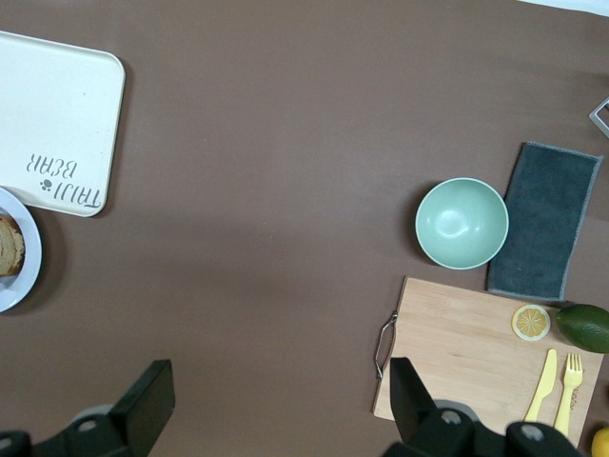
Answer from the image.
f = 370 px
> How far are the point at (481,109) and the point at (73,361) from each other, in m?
0.790
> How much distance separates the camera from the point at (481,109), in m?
0.564
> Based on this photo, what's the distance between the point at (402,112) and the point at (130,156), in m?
0.439
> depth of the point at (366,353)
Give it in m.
0.600
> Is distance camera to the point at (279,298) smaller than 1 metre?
yes
